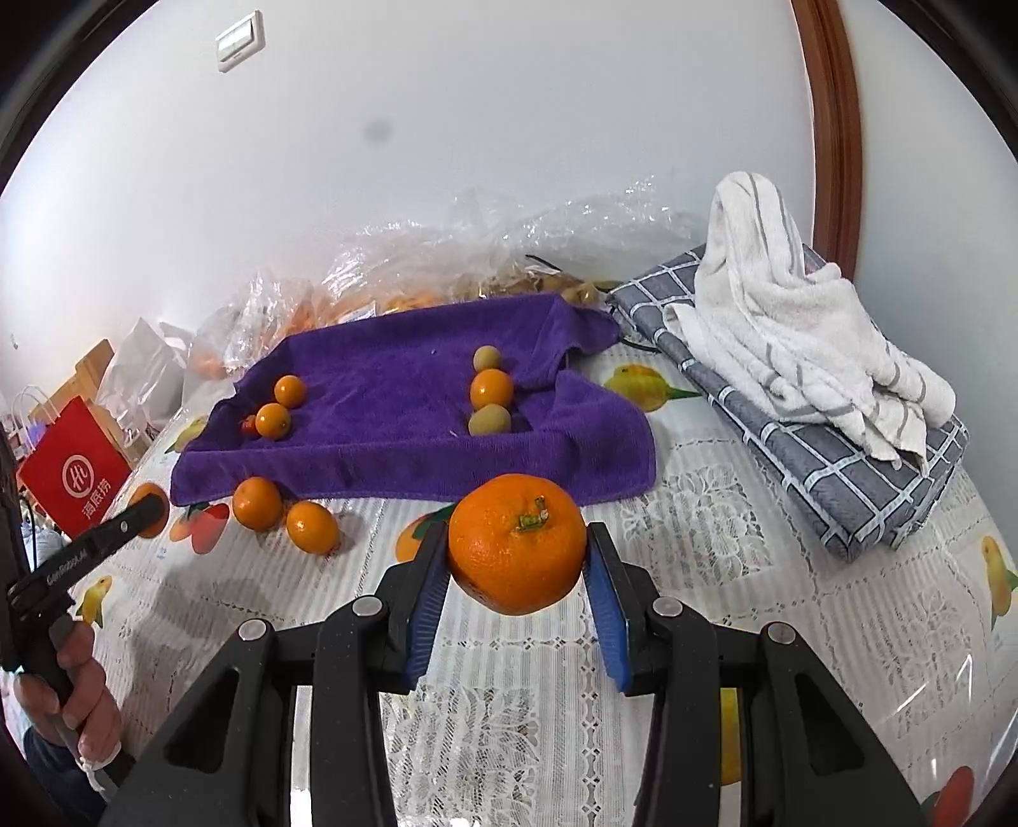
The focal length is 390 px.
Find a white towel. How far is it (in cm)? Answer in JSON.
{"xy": [793, 337], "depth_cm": 20.1}
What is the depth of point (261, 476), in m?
0.238
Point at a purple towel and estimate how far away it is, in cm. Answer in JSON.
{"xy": [380, 426], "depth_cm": 29.4}
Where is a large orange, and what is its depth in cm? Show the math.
Position in the image: (517, 532)
Opposite edges: (448, 544), (585, 544)
Apparent span = 585 − 448 = 137 px
Real span ≈ 3.7 cm
Depth = focal length × real span ÷ apparent span = 390 × 3.7 ÷ 137 = 10.5 cm
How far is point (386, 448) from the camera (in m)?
0.224
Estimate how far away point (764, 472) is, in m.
0.211
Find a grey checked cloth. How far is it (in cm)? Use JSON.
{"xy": [850, 509], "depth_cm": 14.7}
